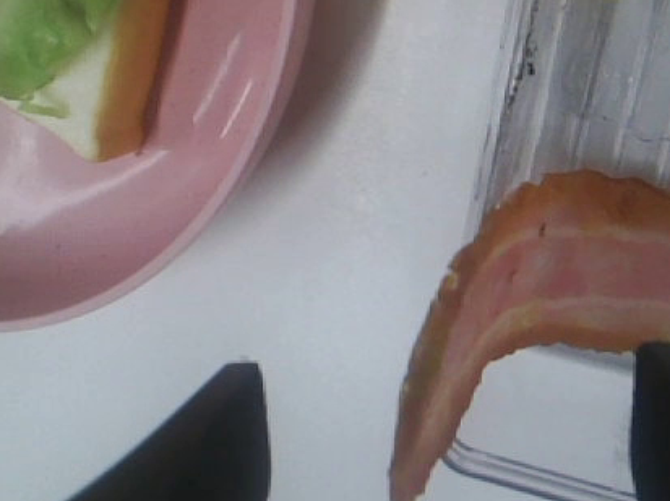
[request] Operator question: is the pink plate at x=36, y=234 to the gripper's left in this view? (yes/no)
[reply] yes
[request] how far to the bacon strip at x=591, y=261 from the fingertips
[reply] That's about 8.3 cm.
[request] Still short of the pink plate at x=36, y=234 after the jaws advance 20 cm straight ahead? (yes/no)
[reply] no
